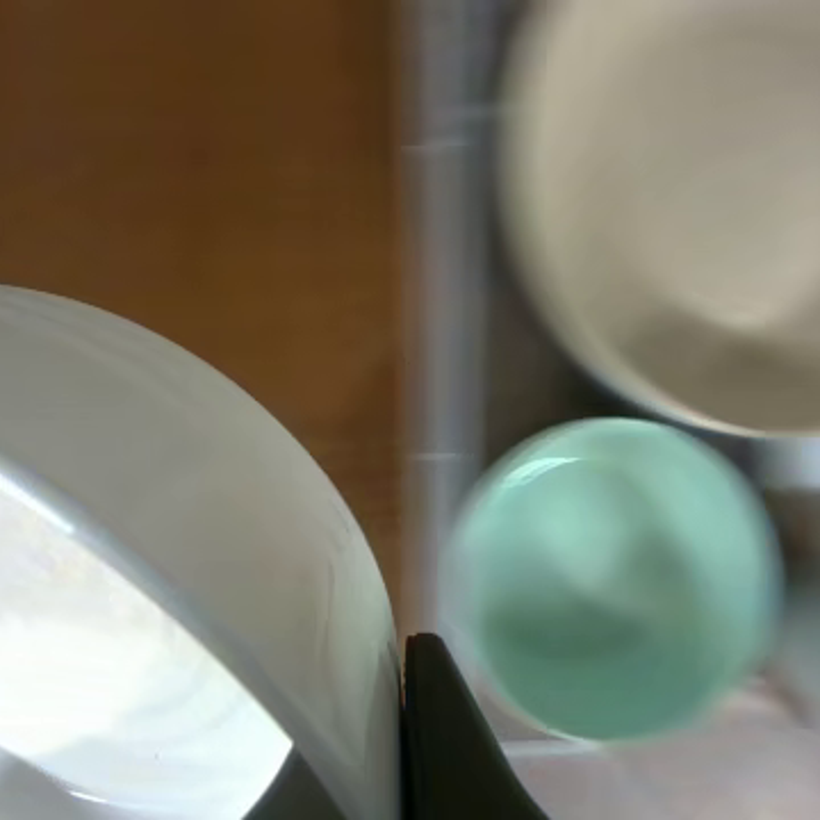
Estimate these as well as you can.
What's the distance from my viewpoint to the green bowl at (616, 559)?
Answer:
13.0 inches
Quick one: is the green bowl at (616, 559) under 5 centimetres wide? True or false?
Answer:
False
